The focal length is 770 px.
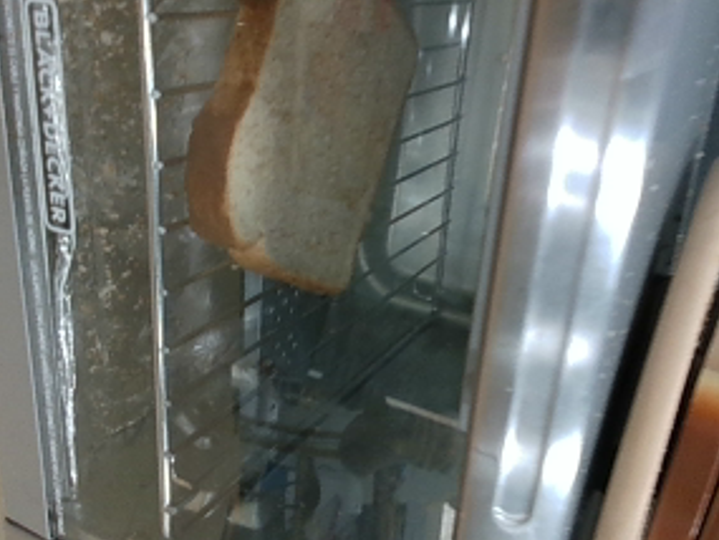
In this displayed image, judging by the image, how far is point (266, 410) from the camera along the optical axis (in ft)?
1.076

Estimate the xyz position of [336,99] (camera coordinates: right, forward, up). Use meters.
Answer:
(-0.007, 0.247, 0.055)

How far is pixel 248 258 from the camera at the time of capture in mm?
231

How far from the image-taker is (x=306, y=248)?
0.832 feet

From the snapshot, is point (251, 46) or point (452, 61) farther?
point (452, 61)

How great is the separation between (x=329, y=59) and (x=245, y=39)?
3.6cm

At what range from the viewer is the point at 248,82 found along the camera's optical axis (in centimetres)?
20.8

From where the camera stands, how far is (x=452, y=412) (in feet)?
1.101

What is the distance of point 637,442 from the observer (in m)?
0.226

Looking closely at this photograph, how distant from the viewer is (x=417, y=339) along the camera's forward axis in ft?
1.291

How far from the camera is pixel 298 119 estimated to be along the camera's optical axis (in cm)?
23.1

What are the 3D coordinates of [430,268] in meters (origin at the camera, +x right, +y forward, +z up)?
(0.039, 0.423, 0.001)

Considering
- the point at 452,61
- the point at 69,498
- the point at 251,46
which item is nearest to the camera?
the point at 251,46

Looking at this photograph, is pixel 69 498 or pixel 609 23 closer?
pixel 609 23

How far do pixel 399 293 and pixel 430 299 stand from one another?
0.017 m

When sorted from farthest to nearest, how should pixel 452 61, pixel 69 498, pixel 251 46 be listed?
1. pixel 452 61
2. pixel 69 498
3. pixel 251 46

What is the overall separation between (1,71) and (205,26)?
0.058 metres

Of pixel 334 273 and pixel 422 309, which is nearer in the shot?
pixel 334 273

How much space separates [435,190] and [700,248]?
18.9 cm

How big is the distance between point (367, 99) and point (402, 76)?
0.086 ft

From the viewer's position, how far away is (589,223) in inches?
5.04

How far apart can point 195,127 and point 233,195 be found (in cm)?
2.1

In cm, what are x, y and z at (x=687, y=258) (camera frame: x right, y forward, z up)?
(10.0, 23.5, 0.3)
